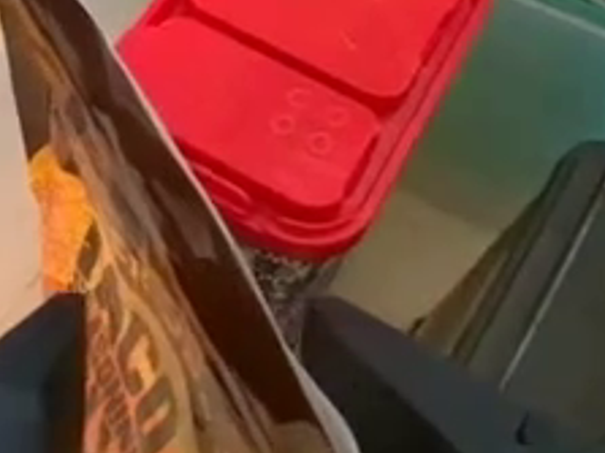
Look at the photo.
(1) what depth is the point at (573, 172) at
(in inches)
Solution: 5.5 in, roughly.
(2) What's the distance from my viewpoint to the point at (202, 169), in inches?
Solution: 5.0 in or so.
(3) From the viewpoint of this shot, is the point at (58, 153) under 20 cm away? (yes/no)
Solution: yes
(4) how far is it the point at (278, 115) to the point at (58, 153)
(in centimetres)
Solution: Looks like 4.4 cm.
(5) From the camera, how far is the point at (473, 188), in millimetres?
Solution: 225 mm from the camera.
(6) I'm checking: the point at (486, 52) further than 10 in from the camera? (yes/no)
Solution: no
